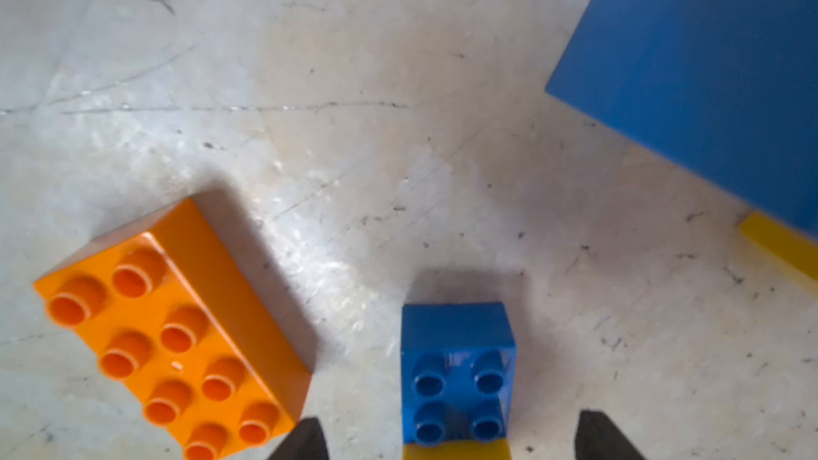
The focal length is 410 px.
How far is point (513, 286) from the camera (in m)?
0.129
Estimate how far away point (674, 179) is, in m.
0.120
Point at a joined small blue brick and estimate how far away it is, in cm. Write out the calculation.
Location: (457, 369)
Edges: (400, 374), (513, 374)
Apparent span = 513 - 400 = 113 px
True span ~ 3.1 cm
Distance from the camera = focal length * true span / apparent span = 410 * 3.1 / 113 = 11.2 cm
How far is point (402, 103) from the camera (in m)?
0.106
